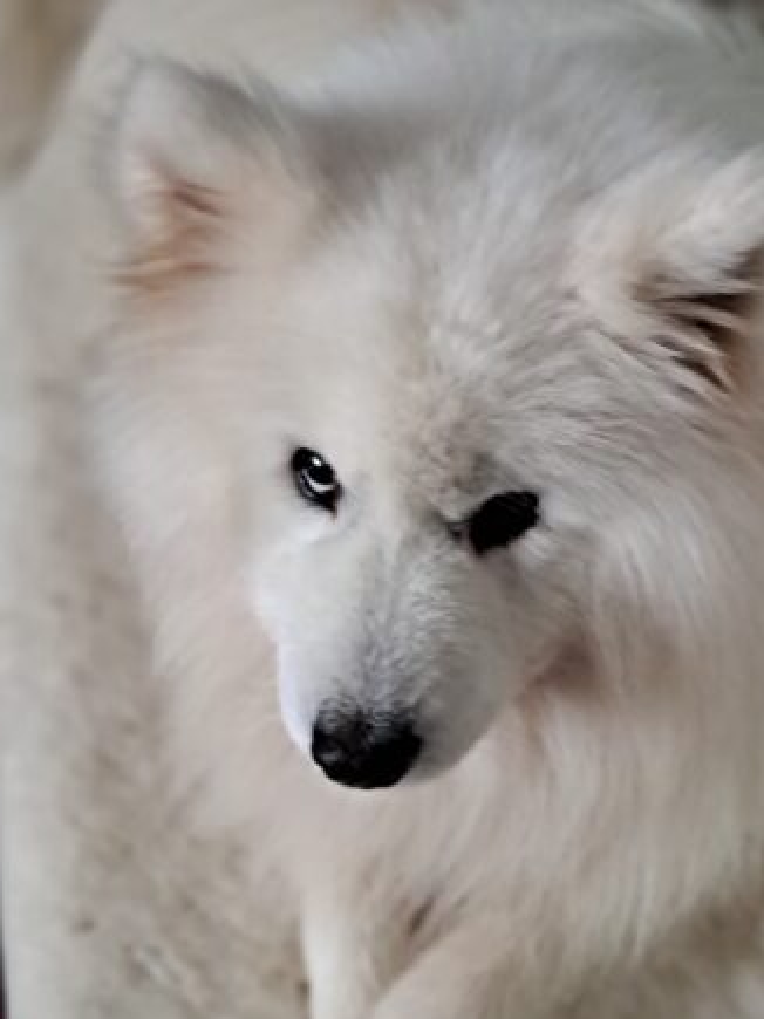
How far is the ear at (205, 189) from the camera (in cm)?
44.3
